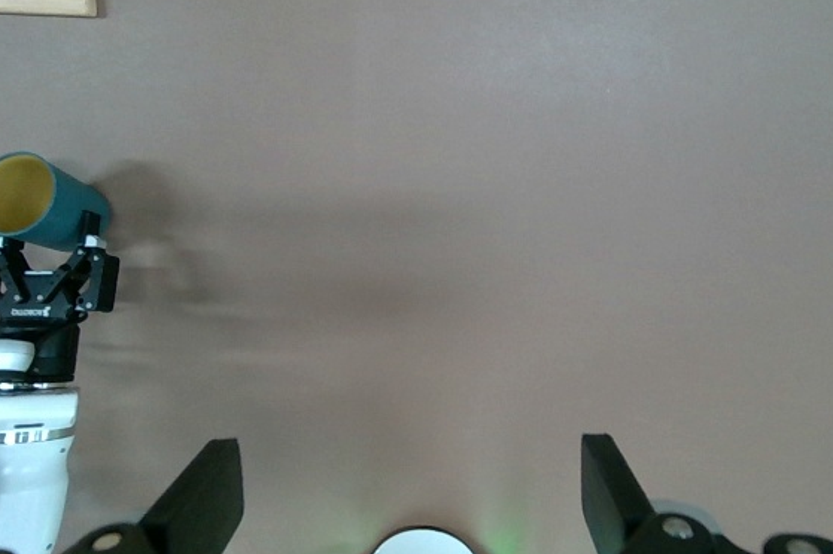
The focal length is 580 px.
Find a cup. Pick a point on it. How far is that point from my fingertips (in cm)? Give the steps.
Where the fingertips would meet: pixel (412, 446), depth ≈ 16.4 cm
Cup: pixel (24, 200), depth ≈ 56.1 cm
Ahead = object depth − fingertip depth = 56.1 − 16.4 = 39.7 cm
Right of the fingertips ≈ -40.8 cm
Down from the fingertips ≈ -9.5 cm
Distance = √(ahead² + right² + down²) = √(39.7² + (-40.8)² + (-9.5)²) = 57.7 cm
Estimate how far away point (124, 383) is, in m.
0.70
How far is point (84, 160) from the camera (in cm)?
64.3
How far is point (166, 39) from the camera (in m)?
0.61
